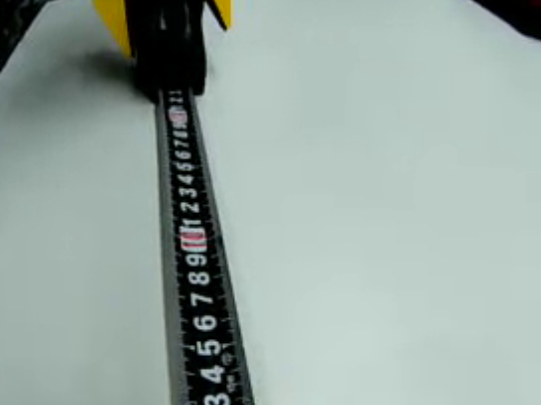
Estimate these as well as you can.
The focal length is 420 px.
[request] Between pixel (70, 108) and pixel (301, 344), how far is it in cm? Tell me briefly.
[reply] The Euclidean distance from pixel (301, 344) to pixel (70, 108) measures 22.9 cm.
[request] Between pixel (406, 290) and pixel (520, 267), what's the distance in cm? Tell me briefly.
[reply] The Euclidean distance from pixel (406, 290) to pixel (520, 267) measures 6.7 cm.
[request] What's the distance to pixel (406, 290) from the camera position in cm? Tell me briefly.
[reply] The distance between the lens and pixel (406, 290) is 16.9 cm.
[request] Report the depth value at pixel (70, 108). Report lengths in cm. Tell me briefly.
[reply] The camera sees pixel (70, 108) at a depth of 27.1 cm.
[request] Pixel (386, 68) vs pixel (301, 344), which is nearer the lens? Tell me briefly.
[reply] Between pixel (386, 68) and pixel (301, 344), the one that comes first in depth is pixel (301, 344).
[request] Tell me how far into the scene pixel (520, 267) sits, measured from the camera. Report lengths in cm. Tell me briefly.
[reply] Pixel (520, 267) lies at roughly 18.0 cm from the camera.
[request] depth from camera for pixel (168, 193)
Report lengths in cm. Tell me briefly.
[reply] The range from the camera to pixel (168, 193) is 19.5 cm.
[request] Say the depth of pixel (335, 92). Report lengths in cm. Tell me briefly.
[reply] The estimated depth of pixel (335, 92) from the camera is 27.7 cm.
